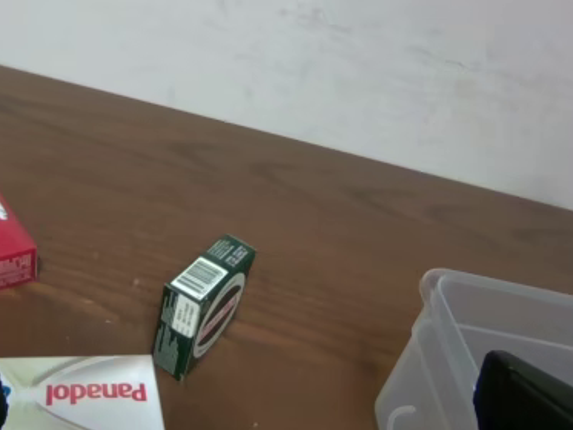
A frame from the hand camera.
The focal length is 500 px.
If you stood where the camera is, facing the same way, which way, left or right, would you turn your head to look straight at the white box located at (86, 415)?
Left.
In a list sorted by increasing x-coordinate, would an object exactly at the image centre come before or after the white box located at (86, 415)?
After.
